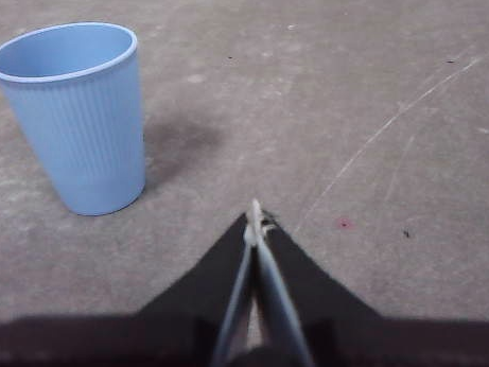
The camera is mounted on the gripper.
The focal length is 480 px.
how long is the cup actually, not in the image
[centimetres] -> 12.0 cm
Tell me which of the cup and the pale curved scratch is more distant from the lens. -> the pale curved scratch
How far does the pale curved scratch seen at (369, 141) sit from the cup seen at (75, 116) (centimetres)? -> 21.4 cm
